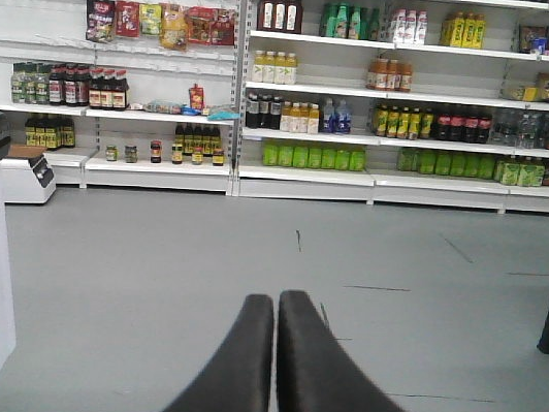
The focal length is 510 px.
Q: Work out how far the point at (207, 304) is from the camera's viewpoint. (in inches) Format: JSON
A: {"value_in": 75.5}
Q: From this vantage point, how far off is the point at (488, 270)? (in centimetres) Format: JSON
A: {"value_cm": 246.4}
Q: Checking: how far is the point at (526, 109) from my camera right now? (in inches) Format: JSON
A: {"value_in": 129.3}
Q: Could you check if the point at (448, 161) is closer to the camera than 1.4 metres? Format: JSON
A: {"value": false}
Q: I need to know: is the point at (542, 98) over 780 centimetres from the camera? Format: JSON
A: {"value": false}
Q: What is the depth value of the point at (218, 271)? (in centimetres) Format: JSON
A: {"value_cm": 218.1}
